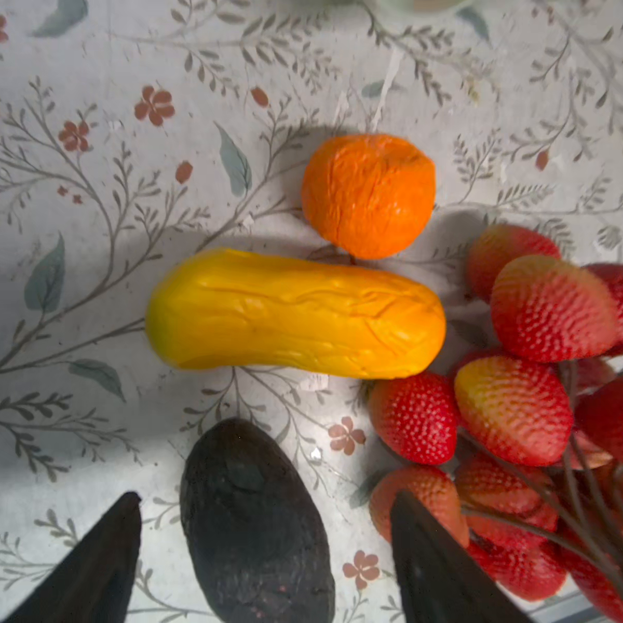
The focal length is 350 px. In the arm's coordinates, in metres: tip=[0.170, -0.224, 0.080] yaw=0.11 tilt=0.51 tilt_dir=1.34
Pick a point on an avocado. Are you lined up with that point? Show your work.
Avocado: pixel (252, 524)
Spot straight below the gripper: (251, 484)
Error right in the picture ~ 0.000 m
Error up in the picture ~ -0.011 m
Picture right, in the arm's axes = (cos(yaw), sin(yaw)) = (cos(0.11), sin(0.11)) = (0.994, 0.110)
Picture up, in the arm's axes = (-sin(yaw), cos(yaw)) = (-0.110, 0.994)
Move = error right * picture right + error up * picture up = 0.000 * (0.994, 0.110) + (-0.011) * (-0.110, 0.994) = (0.001, -0.011) m
Target = tip + move = (0.170, -0.224) + (0.001, -0.011) = (0.171, -0.235) m
Distance to move = sqrt(0.001**2 + (-0.011)**2) = 0.011 m
Lined up (within 0.02 m)? 0.011 < 0.02, so yes
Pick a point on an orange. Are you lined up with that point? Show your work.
Orange: pixel (369, 183)
Spot straight below the gripper: (251, 484)
Error right in the picture ~ 0.044 m
Error up in the picture ~ 0.094 m
Picture right, in the arm's axes = (cos(yaw), sin(yaw)) = (cos(0.11), sin(0.11)) = (0.994, 0.110)
Picture up, in the arm's axes = (-sin(yaw), cos(yaw)) = (-0.110, 0.994)
Move = error right * picture right + error up * picture up = 0.044 * (0.994, 0.110) + 0.094 * (-0.110, 0.994) = (0.033, 0.098) m
Target = tip + move = (0.170, -0.224) + (0.033, 0.098) = (0.203, -0.126) m
Distance to move = sqrt(0.033**2 + 0.098**2) = 0.103 m
Lined up (within 0.02 m)? 0.103 >= 0.02, so no
